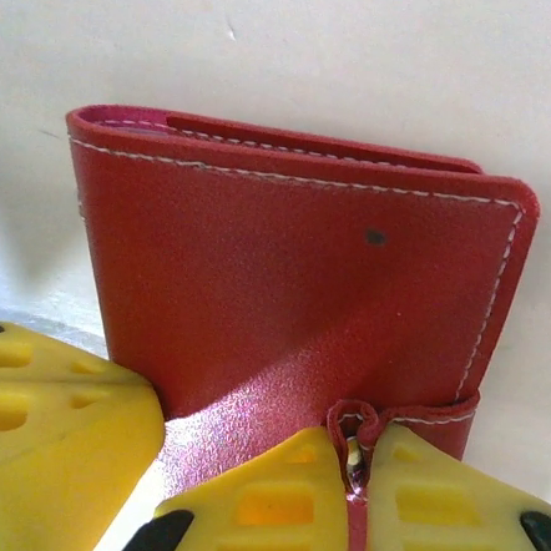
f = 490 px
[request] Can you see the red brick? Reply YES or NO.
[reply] NO
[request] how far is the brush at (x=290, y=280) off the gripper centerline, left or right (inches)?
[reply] no brush in view
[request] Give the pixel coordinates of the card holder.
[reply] (x=291, y=284)
